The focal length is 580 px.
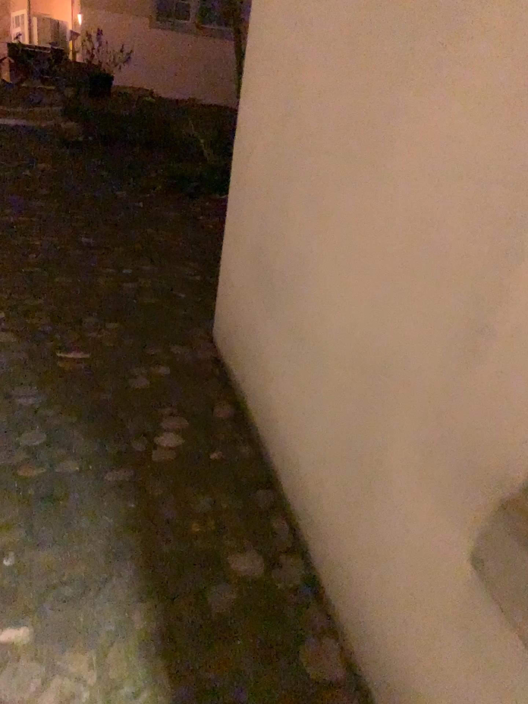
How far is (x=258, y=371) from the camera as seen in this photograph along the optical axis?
76.2 inches

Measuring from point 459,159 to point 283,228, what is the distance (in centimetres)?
82

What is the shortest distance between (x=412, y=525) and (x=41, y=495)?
1074 mm

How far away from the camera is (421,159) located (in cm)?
103

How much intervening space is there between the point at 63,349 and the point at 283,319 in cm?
110

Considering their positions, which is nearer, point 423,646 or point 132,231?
point 423,646

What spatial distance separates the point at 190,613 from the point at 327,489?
0.44 meters

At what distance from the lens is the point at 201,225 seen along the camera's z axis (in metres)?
4.19

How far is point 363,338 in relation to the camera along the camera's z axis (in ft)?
4.08

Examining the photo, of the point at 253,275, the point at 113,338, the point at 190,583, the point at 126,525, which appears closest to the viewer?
the point at 190,583

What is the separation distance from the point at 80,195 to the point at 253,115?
2752mm

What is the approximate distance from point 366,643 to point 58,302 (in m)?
2.08

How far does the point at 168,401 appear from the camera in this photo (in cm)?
214

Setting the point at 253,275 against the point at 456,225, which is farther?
the point at 253,275

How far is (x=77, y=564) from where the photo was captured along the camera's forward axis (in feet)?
4.79

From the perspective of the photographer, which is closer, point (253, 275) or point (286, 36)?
point (286, 36)

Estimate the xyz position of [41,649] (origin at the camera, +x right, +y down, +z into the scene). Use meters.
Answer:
(-0.48, 0.66, 1.26)

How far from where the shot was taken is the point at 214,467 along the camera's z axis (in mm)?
1871

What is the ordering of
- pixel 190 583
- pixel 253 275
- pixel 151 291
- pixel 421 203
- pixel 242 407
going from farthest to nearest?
pixel 151 291, pixel 242 407, pixel 253 275, pixel 190 583, pixel 421 203

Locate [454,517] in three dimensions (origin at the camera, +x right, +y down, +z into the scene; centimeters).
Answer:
(31, 28, 95)

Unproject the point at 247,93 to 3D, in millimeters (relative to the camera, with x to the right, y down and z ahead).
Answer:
(-54, -870, 2021)

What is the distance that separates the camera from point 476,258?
893 millimetres

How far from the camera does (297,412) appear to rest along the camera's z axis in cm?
162
